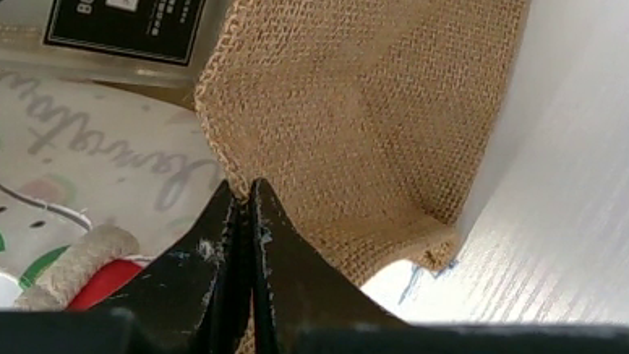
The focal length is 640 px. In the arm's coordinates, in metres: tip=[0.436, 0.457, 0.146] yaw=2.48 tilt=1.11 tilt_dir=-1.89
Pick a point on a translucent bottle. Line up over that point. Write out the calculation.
Translucent bottle: at (133, 8)
Spot straight below the gripper: (324, 188)
Offset right in the image ≈ -0.086 m
Offset up in the image ≈ 0.068 m
Image right, in the arm's axes = (cos(yaw), sin(yaw)) = (cos(2.48), sin(2.48)) = (-0.789, 0.614)
Image up, in the arm's axes = (-sin(yaw), cos(yaw)) = (-0.614, -0.789)
Move = offset right × image right + offset up × image up = -0.086 × (-0.789, 0.614) + 0.068 × (-0.614, -0.789) = (0.026, -0.106) m
New position = tip + move = (0.436, 0.457) + (0.026, -0.106) = (0.462, 0.351) m
Distance to move = √(0.026² + (-0.106)²) = 0.109 m
Lined up before the move (within 0.02 m)? 0.109 ≥ 0.02, so no
